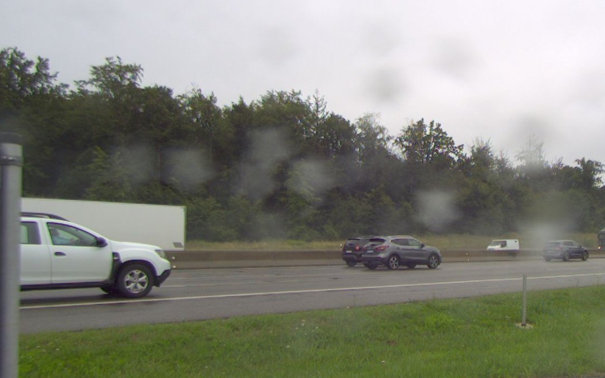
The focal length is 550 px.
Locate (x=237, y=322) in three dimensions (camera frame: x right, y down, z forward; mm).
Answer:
(-884, 1766, 7648)

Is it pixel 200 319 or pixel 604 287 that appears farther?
pixel 604 287

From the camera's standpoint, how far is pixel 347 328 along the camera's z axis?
7777mm

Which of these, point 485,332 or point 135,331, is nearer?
point 135,331

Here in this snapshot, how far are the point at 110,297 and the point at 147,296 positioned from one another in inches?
27.3

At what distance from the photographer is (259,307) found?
8567mm

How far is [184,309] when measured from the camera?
339 inches

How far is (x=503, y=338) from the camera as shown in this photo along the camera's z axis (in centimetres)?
792

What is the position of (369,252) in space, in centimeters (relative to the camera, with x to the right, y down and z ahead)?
(303, 276, 2467)

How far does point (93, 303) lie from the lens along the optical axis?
1099 centimetres

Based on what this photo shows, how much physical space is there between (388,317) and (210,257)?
20.7m

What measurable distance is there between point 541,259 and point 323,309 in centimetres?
383

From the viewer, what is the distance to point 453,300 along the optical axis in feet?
31.9

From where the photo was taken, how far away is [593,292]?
11.8 m

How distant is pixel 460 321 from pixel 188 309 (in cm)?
434

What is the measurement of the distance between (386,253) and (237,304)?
16.5m

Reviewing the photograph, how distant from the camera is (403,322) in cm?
830

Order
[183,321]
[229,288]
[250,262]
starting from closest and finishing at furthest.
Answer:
[183,321] < [229,288] < [250,262]

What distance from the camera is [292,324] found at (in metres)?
7.80

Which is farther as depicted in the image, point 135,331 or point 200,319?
point 200,319

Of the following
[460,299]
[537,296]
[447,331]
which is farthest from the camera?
[537,296]

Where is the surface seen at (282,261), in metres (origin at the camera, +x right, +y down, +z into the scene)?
(-1.06, 3.78, 30.08)

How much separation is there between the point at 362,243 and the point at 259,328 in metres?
17.6
